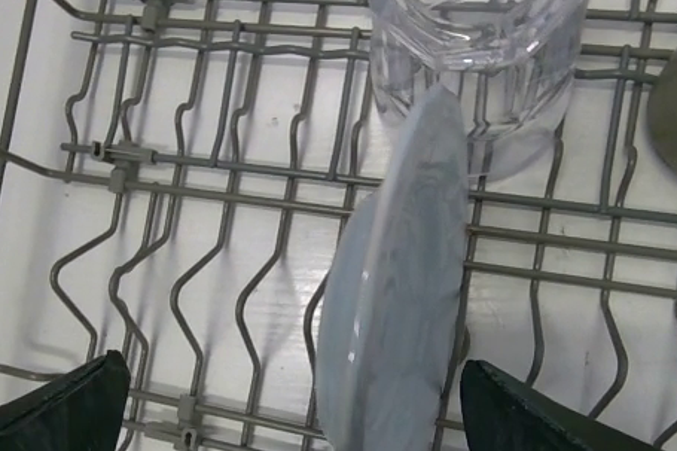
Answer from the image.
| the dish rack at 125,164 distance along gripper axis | 6.3 in. |
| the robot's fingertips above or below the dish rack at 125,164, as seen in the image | Below. |
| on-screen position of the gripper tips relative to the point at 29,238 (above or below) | Below. |
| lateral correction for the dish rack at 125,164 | Left: 3.7 in. |
